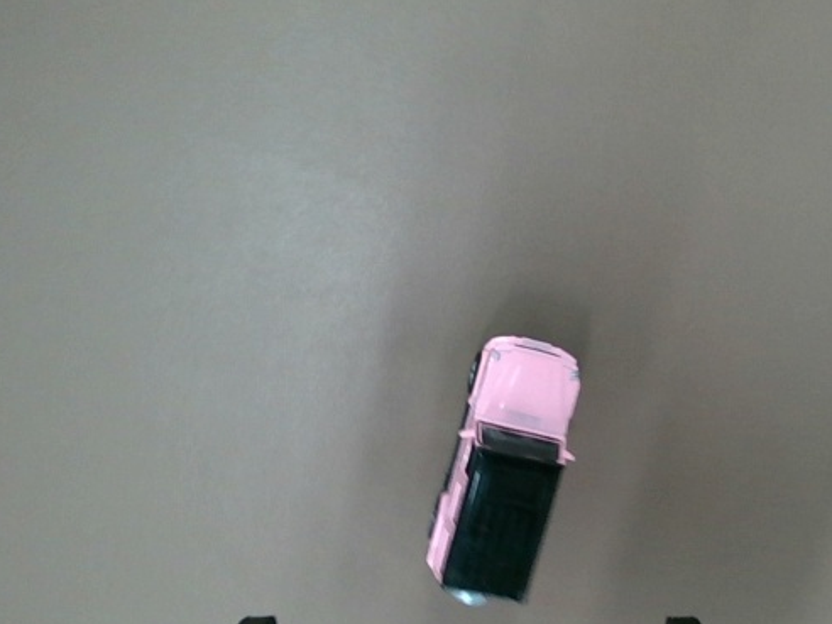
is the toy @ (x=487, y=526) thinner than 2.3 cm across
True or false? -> false
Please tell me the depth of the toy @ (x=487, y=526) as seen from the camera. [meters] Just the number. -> 0.301
